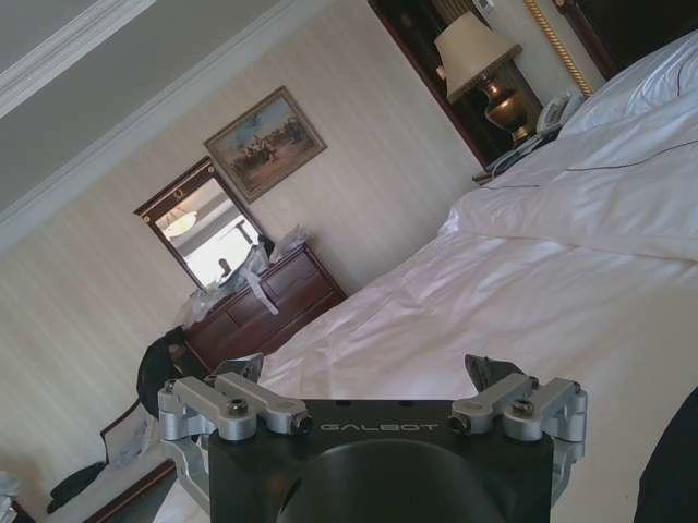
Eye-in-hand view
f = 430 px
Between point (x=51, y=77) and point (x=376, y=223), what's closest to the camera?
Point (x=51, y=77)
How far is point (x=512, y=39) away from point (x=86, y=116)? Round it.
2.8 m
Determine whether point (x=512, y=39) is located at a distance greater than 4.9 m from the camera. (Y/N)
N
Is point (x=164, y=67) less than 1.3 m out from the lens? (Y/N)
N
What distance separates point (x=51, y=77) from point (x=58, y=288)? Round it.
1.8 m
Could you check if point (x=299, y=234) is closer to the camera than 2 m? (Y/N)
N
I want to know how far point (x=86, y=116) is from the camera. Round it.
3.0 m
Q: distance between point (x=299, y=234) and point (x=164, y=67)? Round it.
1.6 m
